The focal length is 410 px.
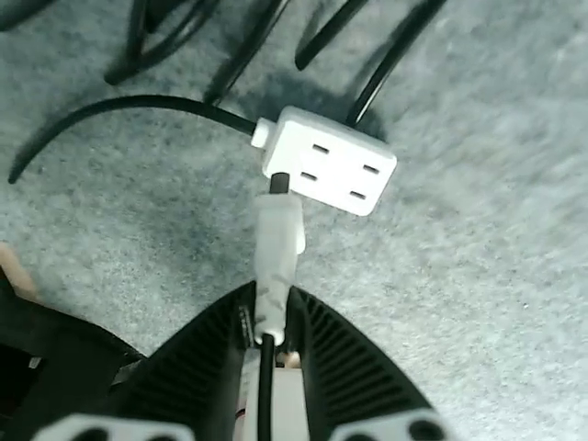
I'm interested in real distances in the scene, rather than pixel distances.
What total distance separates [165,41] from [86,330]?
0.17 meters

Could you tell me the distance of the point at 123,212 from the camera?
0.652ft

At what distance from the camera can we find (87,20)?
0.496ft

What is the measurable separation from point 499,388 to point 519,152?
0.17 meters

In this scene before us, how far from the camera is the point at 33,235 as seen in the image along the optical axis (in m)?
0.21

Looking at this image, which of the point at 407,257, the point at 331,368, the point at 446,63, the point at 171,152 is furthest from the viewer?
the point at 407,257

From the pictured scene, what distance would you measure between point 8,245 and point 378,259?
0.19m

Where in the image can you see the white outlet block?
[331, 164]

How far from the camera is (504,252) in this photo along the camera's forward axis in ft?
0.68

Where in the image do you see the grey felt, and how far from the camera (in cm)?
[478, 304], 23.0 cm

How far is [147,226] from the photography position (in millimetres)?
203

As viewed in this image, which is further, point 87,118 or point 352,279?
point 352,279

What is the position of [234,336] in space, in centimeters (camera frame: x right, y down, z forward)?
(-1.8, 2.9, 10.5)

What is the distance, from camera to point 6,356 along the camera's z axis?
250mm

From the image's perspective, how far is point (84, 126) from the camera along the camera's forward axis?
174 millimetres

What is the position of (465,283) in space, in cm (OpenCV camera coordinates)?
(8.5, 3.3, 22.1)

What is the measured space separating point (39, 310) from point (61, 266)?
1.51 inches

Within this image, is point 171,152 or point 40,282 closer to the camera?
point 171,152

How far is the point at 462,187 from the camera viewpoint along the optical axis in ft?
0.61
